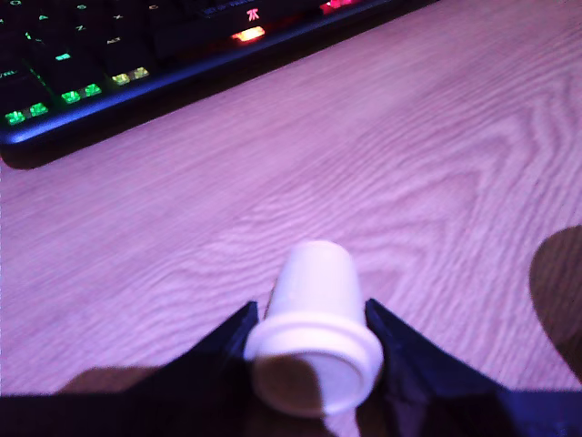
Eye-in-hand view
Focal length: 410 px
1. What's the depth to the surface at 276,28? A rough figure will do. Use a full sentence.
The surface at 276,28 sits 23 cm from the camera.
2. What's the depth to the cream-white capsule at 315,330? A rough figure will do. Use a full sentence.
The cream-white capsule at 315,330 sits 9 cm from the camera.
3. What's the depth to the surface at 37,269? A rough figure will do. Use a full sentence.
The surface at 37,269 sits 15 cm from the camera.
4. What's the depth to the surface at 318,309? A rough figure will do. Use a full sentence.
The surface at 318,309 sits 10 cm from the camera.
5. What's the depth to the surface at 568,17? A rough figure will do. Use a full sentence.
The surface at 568,17 sits 31 cm from the camera.
